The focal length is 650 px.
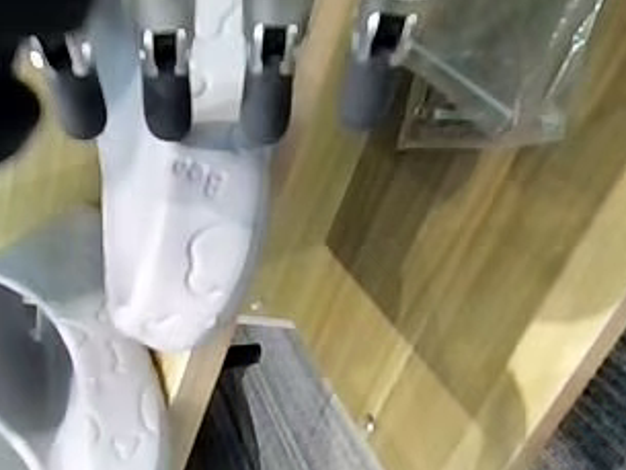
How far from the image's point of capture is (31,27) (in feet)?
0.182

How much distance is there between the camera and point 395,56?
0.134 metres

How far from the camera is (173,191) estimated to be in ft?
0.561

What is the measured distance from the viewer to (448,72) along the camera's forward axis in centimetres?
36.9

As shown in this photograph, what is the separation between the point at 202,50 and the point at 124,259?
0.213 ft

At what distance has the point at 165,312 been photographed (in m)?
0.186

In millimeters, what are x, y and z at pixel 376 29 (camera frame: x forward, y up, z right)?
(126, 39, 12)

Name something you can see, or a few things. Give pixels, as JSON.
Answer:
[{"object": "small clear plastic bag", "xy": [510, 42]}]

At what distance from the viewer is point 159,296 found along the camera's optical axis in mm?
183

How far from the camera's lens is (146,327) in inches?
7.50

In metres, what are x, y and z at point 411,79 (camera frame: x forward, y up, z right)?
(0.439, 0.102, 0.063)

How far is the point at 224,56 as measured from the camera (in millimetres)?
166

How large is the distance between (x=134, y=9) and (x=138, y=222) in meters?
0.070
